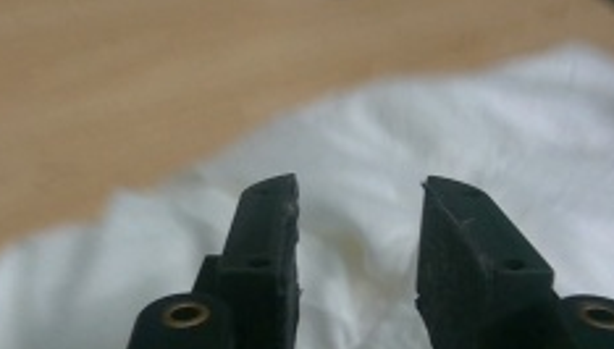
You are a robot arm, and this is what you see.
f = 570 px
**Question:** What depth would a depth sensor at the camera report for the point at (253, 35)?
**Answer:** 36.1 cm.

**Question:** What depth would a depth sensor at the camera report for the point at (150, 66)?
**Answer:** 32.1 cm.

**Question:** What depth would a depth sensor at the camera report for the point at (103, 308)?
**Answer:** 22.3 cm.

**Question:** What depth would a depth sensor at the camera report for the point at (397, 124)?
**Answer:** 33.0 cm.

